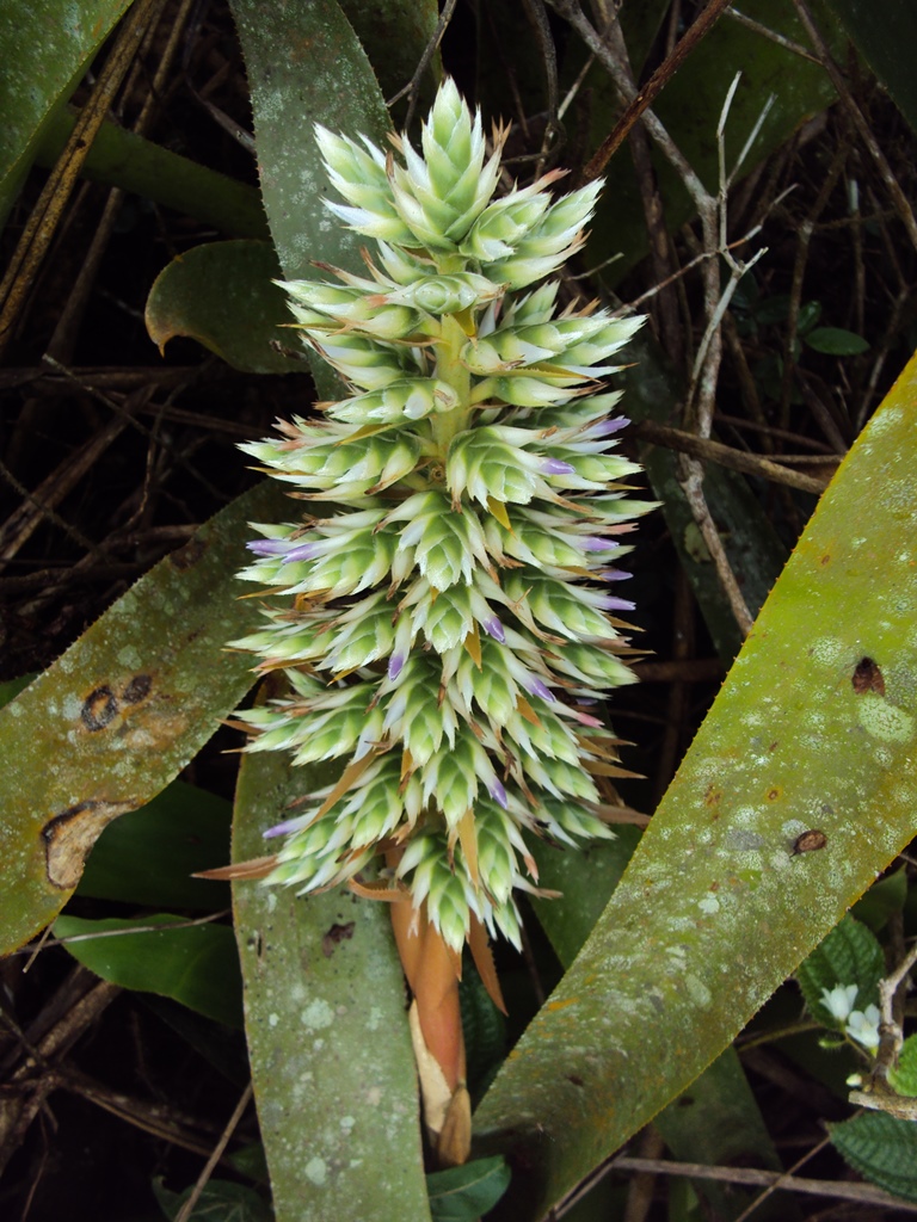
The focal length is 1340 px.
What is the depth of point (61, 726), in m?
0.35
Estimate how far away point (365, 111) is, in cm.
34.8
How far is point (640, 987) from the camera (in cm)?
32.4
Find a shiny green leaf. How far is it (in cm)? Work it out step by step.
Location: (161, 960)
Opposite edges: (54, 925), (240, 983)
Apparent span = √((240 − 54)² + (983 − 925)²) = 195 px
Physical span ≈ 5.5 cm
Depth = focal length × physical span ÷ apparent span = 1340 × 5.5 ÷ 195 = 37.8 cm
